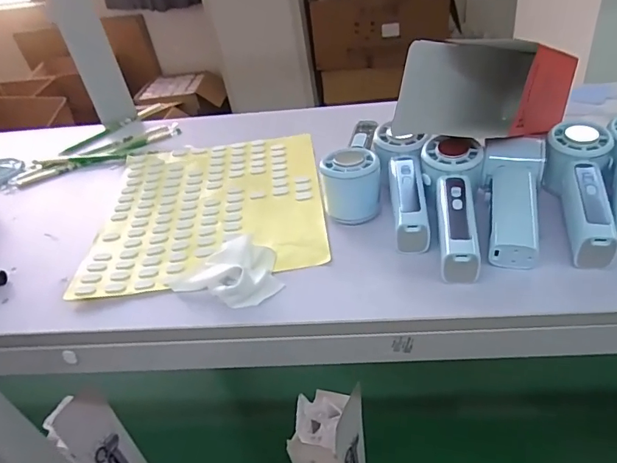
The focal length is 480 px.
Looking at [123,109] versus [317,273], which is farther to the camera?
[123,109]

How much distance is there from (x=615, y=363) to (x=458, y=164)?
0.70 metres

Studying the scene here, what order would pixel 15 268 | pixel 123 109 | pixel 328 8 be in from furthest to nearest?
pixel 328 8 > pixel 123 109 > pixel 15 268

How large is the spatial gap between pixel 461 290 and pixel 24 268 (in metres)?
0.42

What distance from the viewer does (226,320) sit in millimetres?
416

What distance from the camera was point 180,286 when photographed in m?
0.43

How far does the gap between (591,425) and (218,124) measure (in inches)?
34.35

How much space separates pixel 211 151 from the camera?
62.6 cm

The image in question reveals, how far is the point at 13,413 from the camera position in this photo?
1.705 ft

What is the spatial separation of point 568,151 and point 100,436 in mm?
708

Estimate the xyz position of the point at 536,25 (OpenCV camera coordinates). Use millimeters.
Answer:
(807, -728, 1607)

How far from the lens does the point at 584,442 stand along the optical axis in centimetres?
87.6

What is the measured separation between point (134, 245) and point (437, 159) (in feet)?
1.03

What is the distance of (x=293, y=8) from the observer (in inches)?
104.57

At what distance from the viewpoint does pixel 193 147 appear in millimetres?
653

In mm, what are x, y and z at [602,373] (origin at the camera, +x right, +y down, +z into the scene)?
(567, 274, 875)

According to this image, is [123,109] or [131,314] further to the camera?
[123,109]

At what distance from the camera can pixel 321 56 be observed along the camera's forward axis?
2.71 metres

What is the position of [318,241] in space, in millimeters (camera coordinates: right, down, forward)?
(11, 10, 459)

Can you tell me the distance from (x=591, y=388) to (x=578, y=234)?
0.68 meters

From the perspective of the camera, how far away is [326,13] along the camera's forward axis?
2566 mm

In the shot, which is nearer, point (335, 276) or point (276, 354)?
point (335, 276)

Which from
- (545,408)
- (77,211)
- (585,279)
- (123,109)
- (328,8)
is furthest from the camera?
(328,8)
